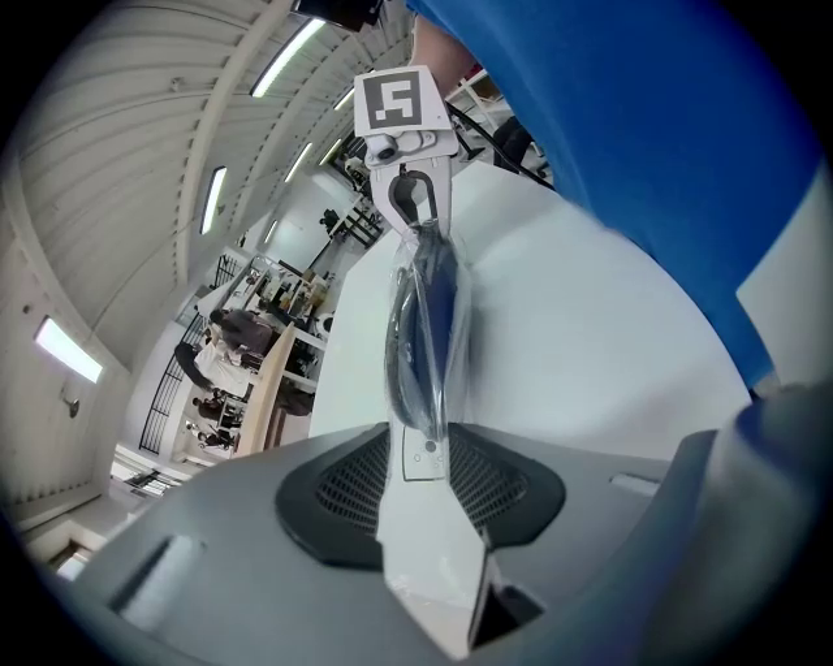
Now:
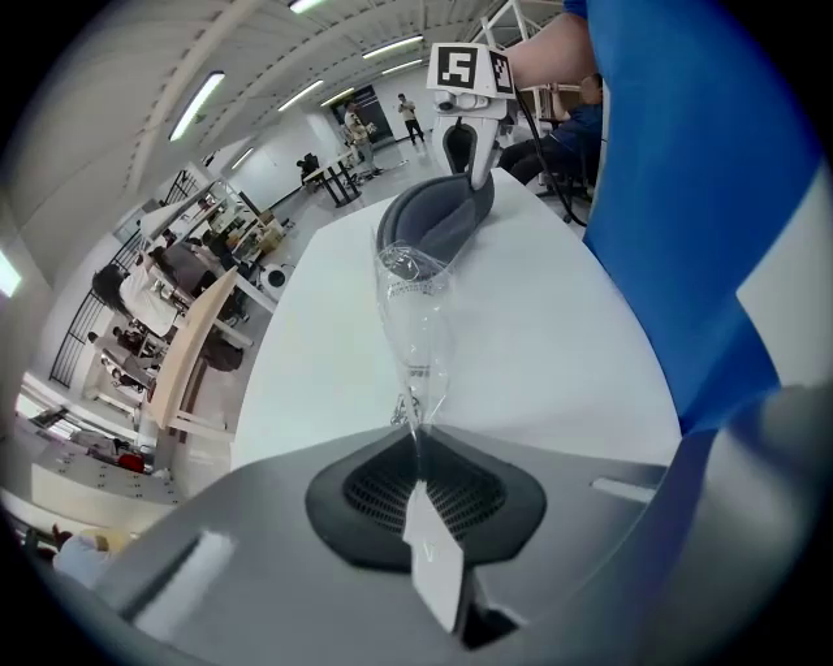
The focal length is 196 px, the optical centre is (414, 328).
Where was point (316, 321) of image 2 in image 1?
[357, 345]
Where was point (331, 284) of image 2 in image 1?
[364, 312]
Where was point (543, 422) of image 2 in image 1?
[546, 375]
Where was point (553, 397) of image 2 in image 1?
[552, 349]
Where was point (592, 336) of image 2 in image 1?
[584, 278]
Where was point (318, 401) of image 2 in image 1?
[364, 404]
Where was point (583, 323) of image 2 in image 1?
[572, 269]
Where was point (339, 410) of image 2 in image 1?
[379, 407]
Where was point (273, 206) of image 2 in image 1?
[312, 264]
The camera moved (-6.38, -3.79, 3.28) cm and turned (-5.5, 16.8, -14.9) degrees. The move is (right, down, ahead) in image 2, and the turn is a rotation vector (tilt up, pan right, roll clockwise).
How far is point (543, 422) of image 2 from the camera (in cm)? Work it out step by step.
Same point in image 1: (546, 375)
Lens distortion: too large to triangulate
Depth ≈ 15.2 cm
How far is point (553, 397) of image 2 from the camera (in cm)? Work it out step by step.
Same point in image 1: (552, 349)
Lens distortion: too large to triangulate
Depth ≈ 16.0 cm
